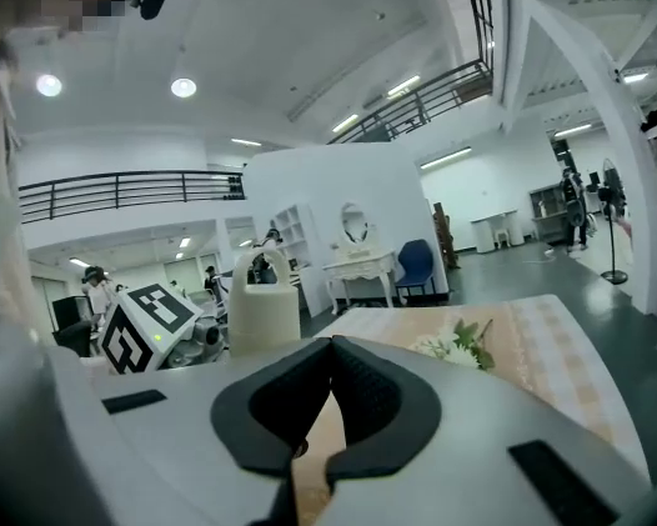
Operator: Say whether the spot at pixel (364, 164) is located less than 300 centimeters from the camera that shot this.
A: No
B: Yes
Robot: B
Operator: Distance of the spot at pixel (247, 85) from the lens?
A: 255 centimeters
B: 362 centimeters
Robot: B
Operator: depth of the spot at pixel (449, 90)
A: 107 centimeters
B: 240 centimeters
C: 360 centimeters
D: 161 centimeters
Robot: B
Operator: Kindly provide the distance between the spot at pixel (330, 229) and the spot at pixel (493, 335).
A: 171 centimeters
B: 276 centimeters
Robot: B
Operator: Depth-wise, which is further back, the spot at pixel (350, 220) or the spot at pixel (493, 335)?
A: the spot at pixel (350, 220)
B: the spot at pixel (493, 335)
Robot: A
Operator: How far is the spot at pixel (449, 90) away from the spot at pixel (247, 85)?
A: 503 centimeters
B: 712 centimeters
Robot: A
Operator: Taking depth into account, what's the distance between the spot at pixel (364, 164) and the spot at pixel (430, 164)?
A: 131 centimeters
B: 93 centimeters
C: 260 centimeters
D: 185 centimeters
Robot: C
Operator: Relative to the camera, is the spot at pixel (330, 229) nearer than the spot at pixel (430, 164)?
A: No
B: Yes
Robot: B
